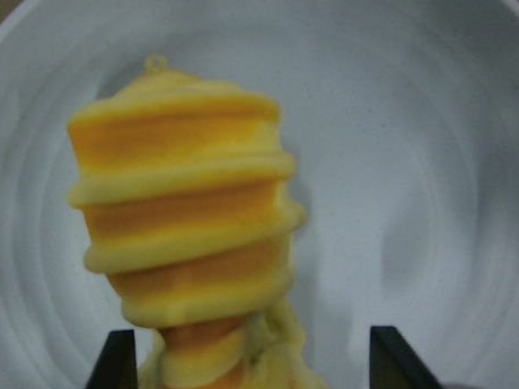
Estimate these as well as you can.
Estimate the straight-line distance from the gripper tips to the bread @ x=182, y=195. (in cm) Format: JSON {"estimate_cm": 6}
